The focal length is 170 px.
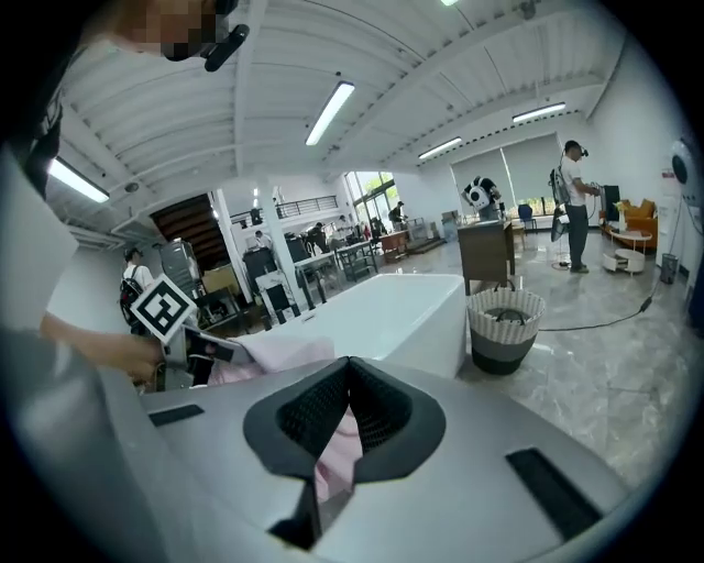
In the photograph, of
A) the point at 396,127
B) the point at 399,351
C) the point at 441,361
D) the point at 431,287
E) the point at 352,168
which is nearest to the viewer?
the point at 399,351

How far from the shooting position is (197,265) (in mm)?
2672

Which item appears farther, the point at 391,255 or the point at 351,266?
the point at 391,255

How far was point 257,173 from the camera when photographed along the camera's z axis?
2621 millimetres

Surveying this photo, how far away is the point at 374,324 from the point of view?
4.186 ft

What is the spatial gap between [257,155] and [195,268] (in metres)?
2.431

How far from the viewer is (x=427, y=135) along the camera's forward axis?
9.821 ft

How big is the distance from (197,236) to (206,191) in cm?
135.8

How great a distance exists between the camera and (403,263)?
13.524 feet

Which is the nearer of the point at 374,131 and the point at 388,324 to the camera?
the point at 388,324

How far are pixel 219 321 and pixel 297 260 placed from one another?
188.3 centimetres

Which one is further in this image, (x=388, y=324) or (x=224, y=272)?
(x=224, y=272)

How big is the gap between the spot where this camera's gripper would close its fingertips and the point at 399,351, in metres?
0.484

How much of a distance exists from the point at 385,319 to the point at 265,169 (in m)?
3.433

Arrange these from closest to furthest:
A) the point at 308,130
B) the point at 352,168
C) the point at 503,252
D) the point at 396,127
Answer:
the point at 503,252
the point at 308,130
the point at 396,127
the point at 352,168

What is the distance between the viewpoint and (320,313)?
3.468ft

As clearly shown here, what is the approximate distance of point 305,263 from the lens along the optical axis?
316.2 centimetres

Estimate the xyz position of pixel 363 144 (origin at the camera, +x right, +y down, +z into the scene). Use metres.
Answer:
(0.266, -3.000, 3.081)

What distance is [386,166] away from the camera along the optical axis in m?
4.277

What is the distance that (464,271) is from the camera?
5.273ft

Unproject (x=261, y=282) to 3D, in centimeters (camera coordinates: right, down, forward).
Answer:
(-142.2, 2.1, 245.2)

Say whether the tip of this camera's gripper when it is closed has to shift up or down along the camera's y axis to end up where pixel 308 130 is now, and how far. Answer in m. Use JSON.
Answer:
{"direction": "up", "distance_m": 2.538}

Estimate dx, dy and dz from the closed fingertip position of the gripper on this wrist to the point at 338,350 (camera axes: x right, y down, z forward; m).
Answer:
(-0.084, 0.426, 0.993)

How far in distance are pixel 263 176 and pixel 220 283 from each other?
215.5 cm

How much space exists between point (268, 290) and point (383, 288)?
6.510 ft

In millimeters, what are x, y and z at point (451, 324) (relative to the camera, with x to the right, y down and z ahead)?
(498, 221, 747)

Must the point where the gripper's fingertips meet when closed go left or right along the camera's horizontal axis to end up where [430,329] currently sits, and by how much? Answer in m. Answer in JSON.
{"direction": "right", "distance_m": 0.328}
